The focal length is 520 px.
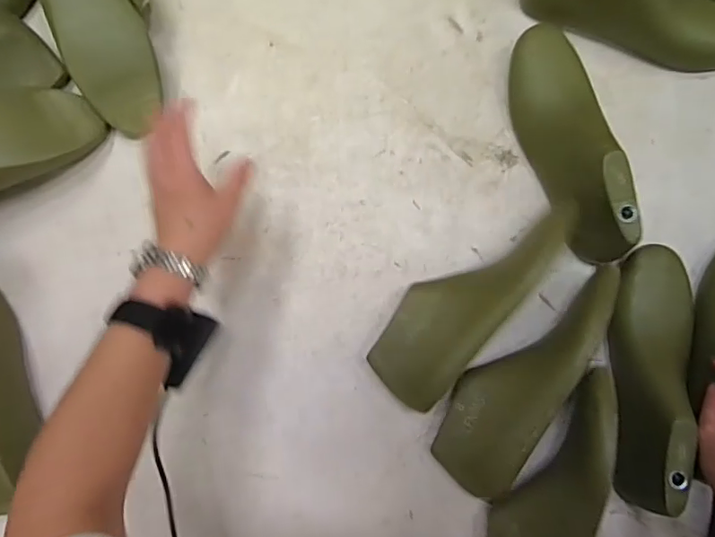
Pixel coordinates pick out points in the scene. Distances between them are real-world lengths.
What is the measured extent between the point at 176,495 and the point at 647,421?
44.7cm

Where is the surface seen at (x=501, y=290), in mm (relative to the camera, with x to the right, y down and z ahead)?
(132, 20, 468)

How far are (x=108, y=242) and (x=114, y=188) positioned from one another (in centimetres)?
5.8

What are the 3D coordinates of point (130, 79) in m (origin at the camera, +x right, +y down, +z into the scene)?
(-0.228, -0.190, 0.542)

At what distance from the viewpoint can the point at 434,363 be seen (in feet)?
1.581

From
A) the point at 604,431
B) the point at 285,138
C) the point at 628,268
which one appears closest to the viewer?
the point at 604,431

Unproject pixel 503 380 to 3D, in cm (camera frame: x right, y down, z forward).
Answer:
(14.0, 10.7, 48.4)

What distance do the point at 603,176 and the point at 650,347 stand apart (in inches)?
6.69

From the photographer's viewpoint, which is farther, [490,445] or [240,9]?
[240,9]

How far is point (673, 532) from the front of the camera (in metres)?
0.487

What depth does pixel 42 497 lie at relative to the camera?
12.79 inches

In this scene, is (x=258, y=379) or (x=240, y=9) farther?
(x=240, y=9)

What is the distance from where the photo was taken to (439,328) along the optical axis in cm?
48.2

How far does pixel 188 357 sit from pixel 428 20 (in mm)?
435

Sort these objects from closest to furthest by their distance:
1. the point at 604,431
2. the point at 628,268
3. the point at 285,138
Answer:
the point at 604,431 < the point at 628,268 < the point at 285,138

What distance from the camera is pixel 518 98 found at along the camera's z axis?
1.755 feet

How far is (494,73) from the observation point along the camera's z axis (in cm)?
56.7

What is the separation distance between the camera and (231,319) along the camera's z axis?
0.539 m

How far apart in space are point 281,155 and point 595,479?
0.439m

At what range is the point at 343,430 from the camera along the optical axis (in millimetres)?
524

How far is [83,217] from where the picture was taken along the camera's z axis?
0.565m

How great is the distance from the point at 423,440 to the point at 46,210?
1.510 feet
